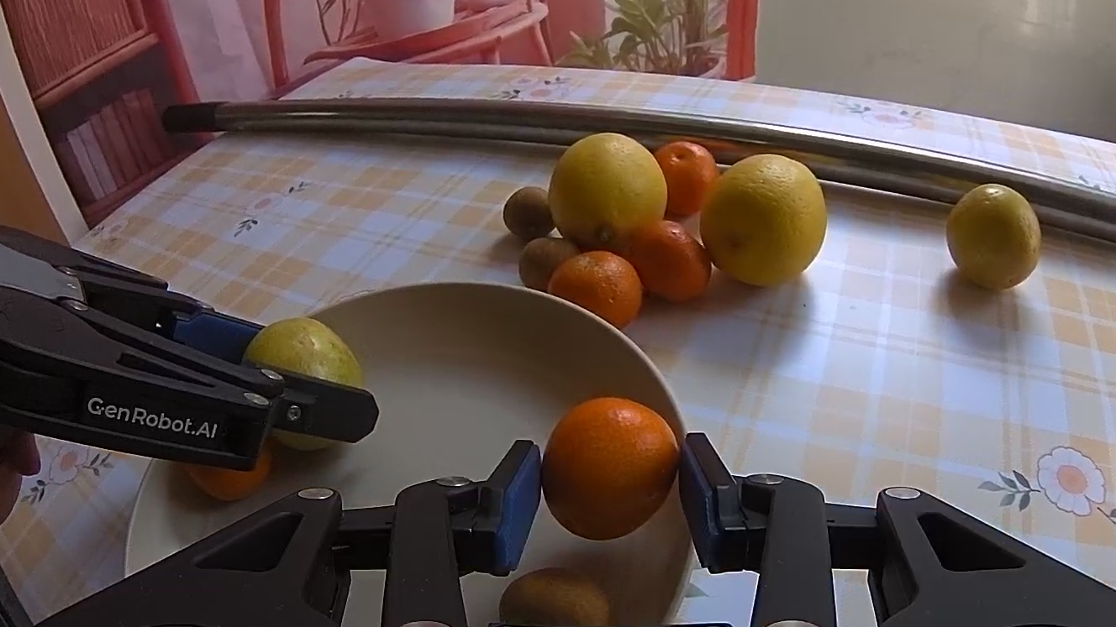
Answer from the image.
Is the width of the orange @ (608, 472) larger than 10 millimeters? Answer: Yep.
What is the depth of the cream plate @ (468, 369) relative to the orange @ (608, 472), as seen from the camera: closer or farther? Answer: farther
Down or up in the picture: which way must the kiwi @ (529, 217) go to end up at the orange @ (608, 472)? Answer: down
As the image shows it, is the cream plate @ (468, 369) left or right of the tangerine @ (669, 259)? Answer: left
